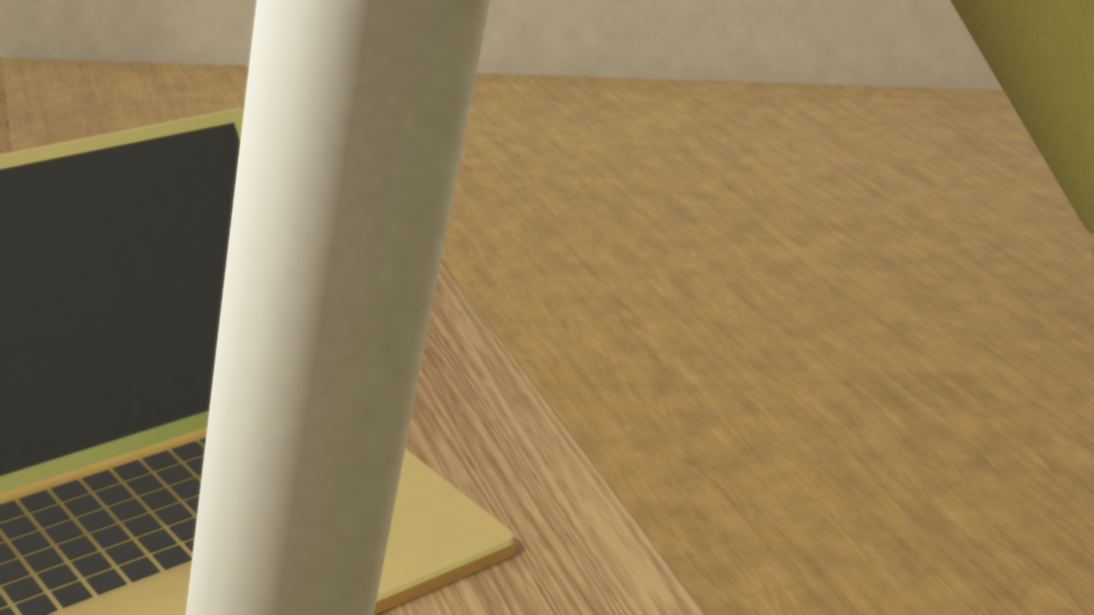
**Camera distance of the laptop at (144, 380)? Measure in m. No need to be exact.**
0.9 m

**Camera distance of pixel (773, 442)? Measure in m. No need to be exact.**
2.4 m

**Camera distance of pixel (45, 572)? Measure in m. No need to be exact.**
0.8 m

